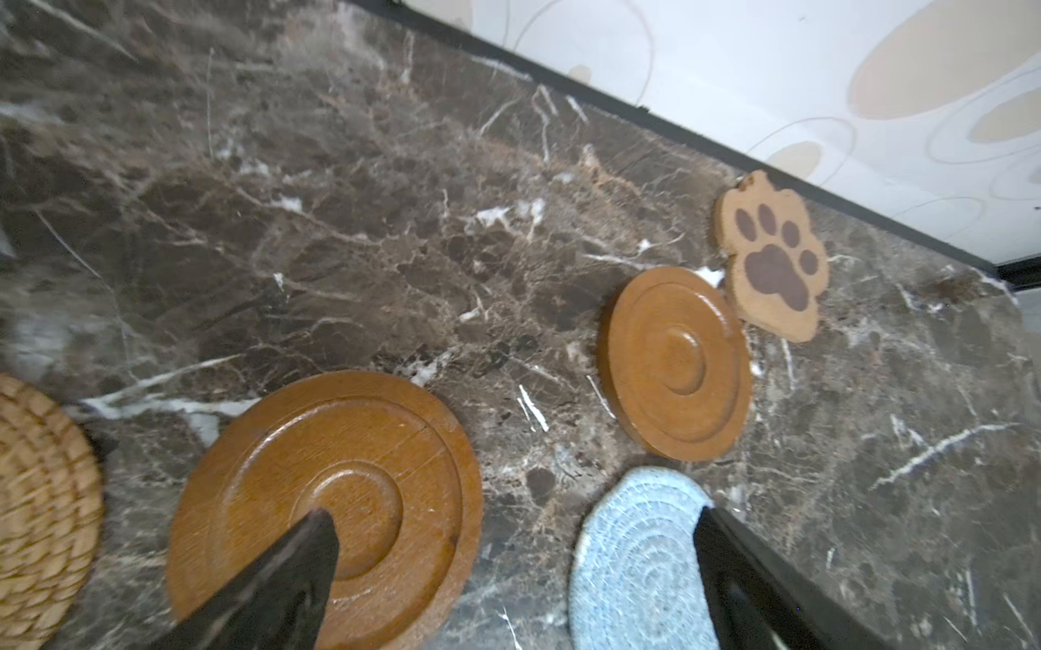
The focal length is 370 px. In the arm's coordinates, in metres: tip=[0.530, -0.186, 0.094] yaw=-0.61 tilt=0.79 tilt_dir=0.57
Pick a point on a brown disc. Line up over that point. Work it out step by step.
Brown disc: pixel (352, 443)
Going straight down, the gripper lands at: (453, 492)
Error right in the picture ≈ -0.043 m
Error up in the picture ≈ 0.020 m
Picture right, in the arm's axes = (cos(yaw), sin(yaw)) = (cos(-0.61), sin(-0.61)) = (0.820, -0.573)
Picture up, in the arm's axes = (-sin(yaw), cos(yaw)) = (0.573, 0.820)
Move = error right × picture right + error up × picture up = -0.043 × (0.820, -0.573) + 0.020 × (0.573, 0.820) = (-0.024, 0.041) m
Target = tip + move = (0.530, -0.186) + (-0.024, 0.041) = (0.506, -0.145) m
Length of the move = √((-0.024)² + 0.041²) = 0.048 m
Lined up already (within 0.02 m)? 0.048 ≥ 0.02, so no
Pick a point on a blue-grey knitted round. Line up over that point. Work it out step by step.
Blue-grey knitted round: pixel (637, 592)
Going straight down, the gripper lands at: (453, 492)
Error right in the picture ≈ 0.096 m
Error up in the picture ≈ -0.050 m
Picture right, in the arm's axes = (cos(yaw), sin(yaw)) = (cos(-0.61), sin(-0.61)) = (0.820, -0.573)
Picture up, in the arm's axes = (-sin(yaw), cos(yaw)) = (0.573, 0.820)
Move = error right × picture right + error up × picture up = 0.096 × (0.820, -0.573) + (-0.050) × (0.573, 0.820) = (0.050, -0.096) m
Target = tip + move = (0.530, -0.186) + (0.050, -0.096) = (0.580, -0.282) m
Length of the move = √(0.050² + (-0.096)²) = 0.108 m
Lined up already (within 0.02 m)? 0.108 ≥ 0.02, so no
